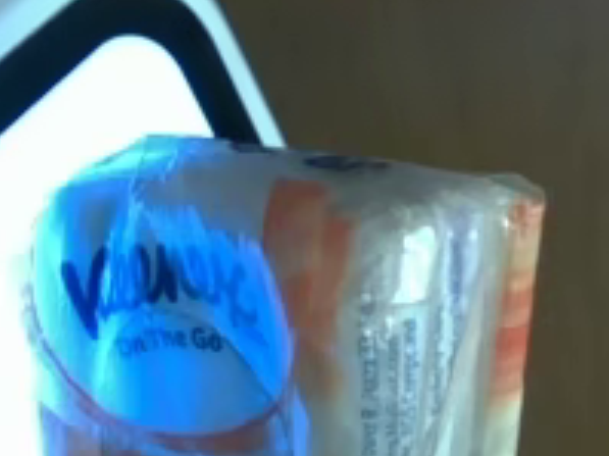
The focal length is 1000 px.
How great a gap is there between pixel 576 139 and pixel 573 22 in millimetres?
22

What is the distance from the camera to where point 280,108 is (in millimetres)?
210

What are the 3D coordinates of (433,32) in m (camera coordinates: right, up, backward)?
(0.025, 0.038, -0.194)

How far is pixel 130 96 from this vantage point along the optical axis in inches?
4.80

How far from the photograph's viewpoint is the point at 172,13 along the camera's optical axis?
0.414ft

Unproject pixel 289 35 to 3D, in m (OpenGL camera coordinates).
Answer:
(-0.003, 0.039, -0.203)

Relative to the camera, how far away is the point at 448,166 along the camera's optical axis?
203 millimetres

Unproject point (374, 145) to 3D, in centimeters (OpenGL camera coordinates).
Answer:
(1.5, 1.7, -20.6)

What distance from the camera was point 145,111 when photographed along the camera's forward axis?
0.124 meters

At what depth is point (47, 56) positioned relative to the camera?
110mm

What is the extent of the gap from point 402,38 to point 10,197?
0.351 feet

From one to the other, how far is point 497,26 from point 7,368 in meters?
0.120

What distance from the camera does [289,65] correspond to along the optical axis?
0.206 meters

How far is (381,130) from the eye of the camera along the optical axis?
0.205m

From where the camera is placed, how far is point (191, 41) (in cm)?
12.9
